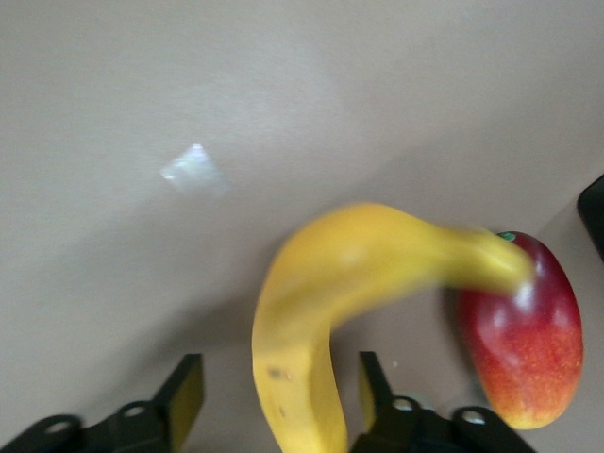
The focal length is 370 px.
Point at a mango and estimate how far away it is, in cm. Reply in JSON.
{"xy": [524, 344], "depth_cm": 19.0}
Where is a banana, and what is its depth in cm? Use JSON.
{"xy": [311, 312], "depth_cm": 15.0}
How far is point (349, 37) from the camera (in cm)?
20.4
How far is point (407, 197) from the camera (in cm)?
22.2
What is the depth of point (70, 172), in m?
0.184
